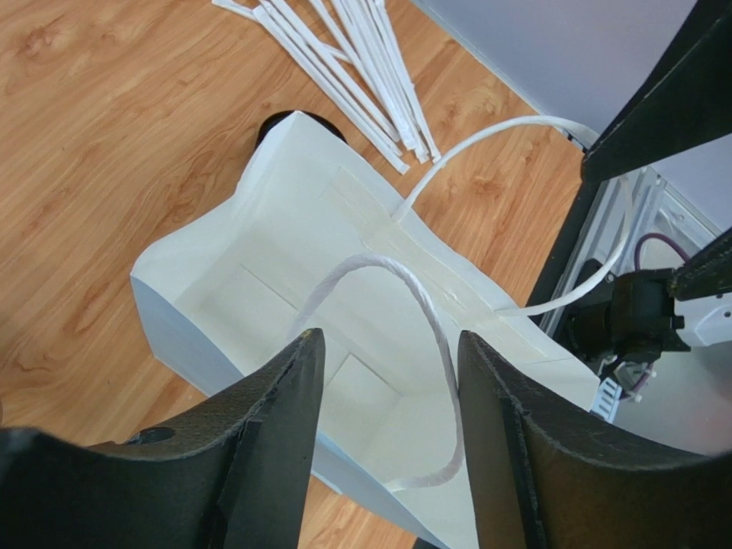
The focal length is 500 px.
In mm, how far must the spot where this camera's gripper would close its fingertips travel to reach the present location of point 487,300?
130

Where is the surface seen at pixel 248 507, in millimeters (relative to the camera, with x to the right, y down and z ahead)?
(-17, 34, 73)

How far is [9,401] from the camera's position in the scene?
392 millimetres

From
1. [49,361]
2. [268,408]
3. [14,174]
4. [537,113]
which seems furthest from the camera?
[537,113]

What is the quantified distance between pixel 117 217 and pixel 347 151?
0.30 m

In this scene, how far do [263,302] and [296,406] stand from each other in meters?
0.36

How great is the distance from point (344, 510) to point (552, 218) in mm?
431

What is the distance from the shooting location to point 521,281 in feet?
1.94

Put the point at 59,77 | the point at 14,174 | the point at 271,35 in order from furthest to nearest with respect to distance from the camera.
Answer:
the point at 271,35 → the point at 59,77 → the point at 14,174

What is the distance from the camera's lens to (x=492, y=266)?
58.2cm

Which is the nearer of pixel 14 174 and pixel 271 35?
pixel 14 174

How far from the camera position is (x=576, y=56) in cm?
64.9

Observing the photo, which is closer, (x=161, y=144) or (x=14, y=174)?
(x=14, y=174)

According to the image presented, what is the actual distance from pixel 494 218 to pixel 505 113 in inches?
6.16

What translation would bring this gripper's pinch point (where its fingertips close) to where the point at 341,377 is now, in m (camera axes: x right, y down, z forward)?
(-0.031, 0.079, 0.334)

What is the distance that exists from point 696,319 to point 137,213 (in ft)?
1.70

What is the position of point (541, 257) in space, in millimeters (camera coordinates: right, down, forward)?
(221, -22, 611)

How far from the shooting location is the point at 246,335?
17.77 inches

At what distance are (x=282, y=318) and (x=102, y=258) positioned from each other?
0.16m

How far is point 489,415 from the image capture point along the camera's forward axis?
0.317ft

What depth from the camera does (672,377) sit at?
0.63 meters

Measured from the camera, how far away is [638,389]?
1.958 ft

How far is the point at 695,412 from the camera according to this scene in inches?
24.76

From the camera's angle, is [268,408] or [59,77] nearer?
[268,408]

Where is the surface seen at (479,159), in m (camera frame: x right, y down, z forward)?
(0.143, -0.144, 0.615)

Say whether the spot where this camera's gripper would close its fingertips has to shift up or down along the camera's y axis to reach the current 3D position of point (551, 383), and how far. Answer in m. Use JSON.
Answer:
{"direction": "down", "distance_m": 0.039}

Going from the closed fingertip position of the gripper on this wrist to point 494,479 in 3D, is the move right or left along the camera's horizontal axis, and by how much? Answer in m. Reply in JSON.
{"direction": "right", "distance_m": 0.017}
